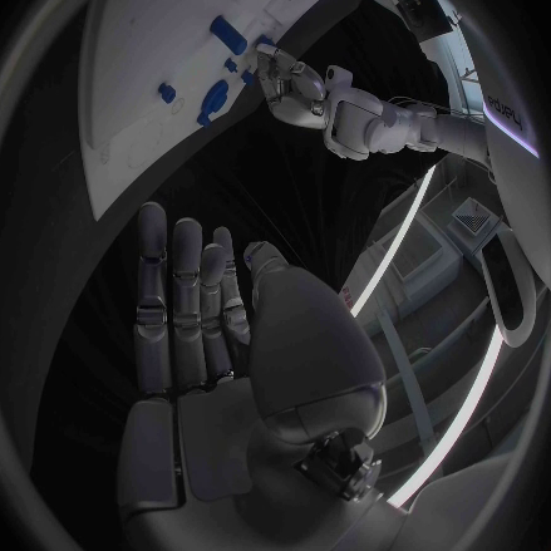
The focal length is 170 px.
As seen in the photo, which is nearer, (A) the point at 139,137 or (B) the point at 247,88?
(A) the point at 139,137

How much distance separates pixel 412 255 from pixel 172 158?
242.6 centimetres

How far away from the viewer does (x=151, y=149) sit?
0.173 m

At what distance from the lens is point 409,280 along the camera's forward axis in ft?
5.487

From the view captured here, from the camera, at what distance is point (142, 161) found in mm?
168

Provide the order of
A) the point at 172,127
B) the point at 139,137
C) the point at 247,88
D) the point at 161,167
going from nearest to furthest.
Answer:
the point at 139,137 < the point at 172,127 < the point at 161,167 < the point at 247,88

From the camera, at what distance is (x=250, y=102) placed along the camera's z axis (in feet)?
1.543

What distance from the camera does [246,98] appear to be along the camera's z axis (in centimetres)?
40.7

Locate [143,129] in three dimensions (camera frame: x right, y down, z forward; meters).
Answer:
(-0.149, -0.136, 0.129)

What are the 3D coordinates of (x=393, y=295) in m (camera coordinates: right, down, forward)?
(1.416, 0.190, 1.753)

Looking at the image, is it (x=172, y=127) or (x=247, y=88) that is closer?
(x=172, y=127)

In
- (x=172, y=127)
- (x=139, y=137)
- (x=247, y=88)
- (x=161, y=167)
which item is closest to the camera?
(x=139, y=137)

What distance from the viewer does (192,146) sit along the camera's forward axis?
33.5cm

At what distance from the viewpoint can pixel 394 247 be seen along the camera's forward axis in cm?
147.8

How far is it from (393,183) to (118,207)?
1552mm

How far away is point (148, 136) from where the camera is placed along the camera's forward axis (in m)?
0.147

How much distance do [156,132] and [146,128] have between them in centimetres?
2.8

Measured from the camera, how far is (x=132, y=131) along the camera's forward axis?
4.43 inches

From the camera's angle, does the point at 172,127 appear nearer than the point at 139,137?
No

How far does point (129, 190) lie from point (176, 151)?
121mm

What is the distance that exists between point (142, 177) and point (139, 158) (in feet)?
0.222

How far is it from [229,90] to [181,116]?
0.145 m

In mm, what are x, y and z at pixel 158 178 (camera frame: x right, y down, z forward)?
(-242, -164, 279)
